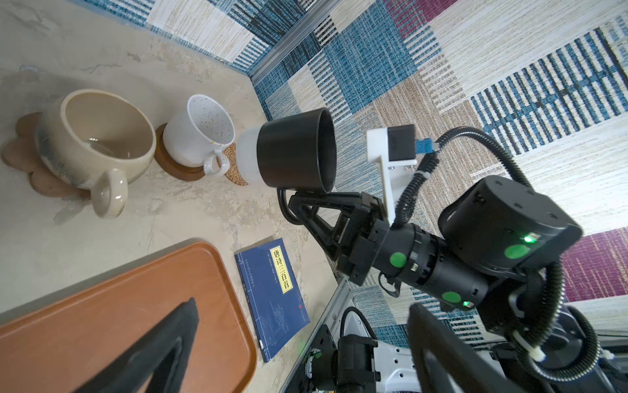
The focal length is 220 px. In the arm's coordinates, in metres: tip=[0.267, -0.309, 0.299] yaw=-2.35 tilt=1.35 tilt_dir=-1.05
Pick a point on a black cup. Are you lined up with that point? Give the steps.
Black cup: pixel (295, 150)
Spot straight below the gripper: (84, 375)
Gap right in the picture ≈ 0.021 m
Gap up in the picture ≈ 0.150 m
Picture right, in the arm's axes = (cos(yaw), sin(yaw)) = (cos(-2.35), sin(-2.35)) = (-0.703, -0.711)
Picture up, in the arm's axes = (-sin(yaw), cos(yaw)) = (0.711, -0.703)
Move = gap right × picture right + gap up × picture up = 0.021 × (-0.703, -0.711) + 0.150 × (0.711, -0.703) = (0.092, -0.120) m
Target = tip + move = (0.267, -0.309) + (0.092, -0.120) = (0.359, -0.429) m
Distance to move = √(0.092² + (-0.120)²) = 0.151 m
Lined up (within 0.02 m)? 0.151 ≥ 0.02, so no
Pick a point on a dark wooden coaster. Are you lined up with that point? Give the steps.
Dark wooden coaster: pixel (173, 168)
Spot straight below the gripper: (84, 375)
Gap right in the picture ≈ -0.022 m (measured in the arm's xy plane; from this camera angle, the point appears right of the landing spot)
Gap up in the picture ≈ 0.262 m
Picture right, in the arm's axes = (cos(yaw), sin(yaw)) = (cos(-2.35), sin(-2.35)) = (-0.703, -0.711)
Picture up, in the arm's axes = (-sin(yaw), cos(yaw)) = (0.711, -0.703)
Move = gap right × picture right + gap up × picture up = -0.022 × (-0.703, -0.711) + 0.262 × (0.711, -0.703) = (0.202, -0.169) m
Target = tip + move = (0.267, -0.309) + (0.202, -0.169) = (0.469, -0.478) m
Distance to move = √(0.202² + (-0.169)²) = 0.263 m
Lined up (within 0.02 m)? 0.263 ≥ 0.02, so no
